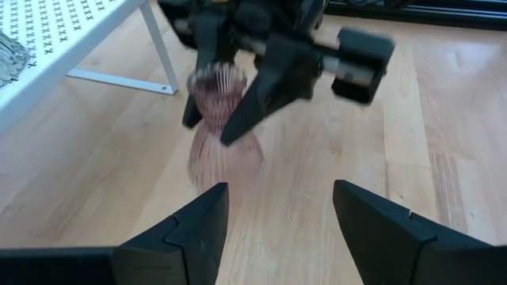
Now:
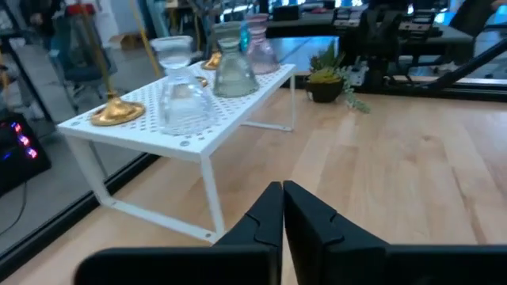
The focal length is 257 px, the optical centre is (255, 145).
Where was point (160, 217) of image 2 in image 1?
out of view
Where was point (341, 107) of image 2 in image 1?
hidden
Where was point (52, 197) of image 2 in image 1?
out of view
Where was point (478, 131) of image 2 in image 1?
[432, 85]
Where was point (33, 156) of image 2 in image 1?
out of view
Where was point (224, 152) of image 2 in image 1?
[60, 146]
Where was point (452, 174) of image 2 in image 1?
[385, 177]
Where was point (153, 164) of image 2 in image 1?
out of view
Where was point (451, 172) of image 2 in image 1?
[384, 172]
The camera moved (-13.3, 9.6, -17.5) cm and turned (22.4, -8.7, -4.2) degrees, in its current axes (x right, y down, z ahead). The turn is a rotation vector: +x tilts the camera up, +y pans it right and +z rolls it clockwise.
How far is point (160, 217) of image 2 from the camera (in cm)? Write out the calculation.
In image 1: out of view, so can't triangulate
Estimated depth ≈ 35.4 cm
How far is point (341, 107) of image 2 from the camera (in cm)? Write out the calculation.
In image 1: hidden, so can't triangulate
Estimated depth ≈ 62.9 cm
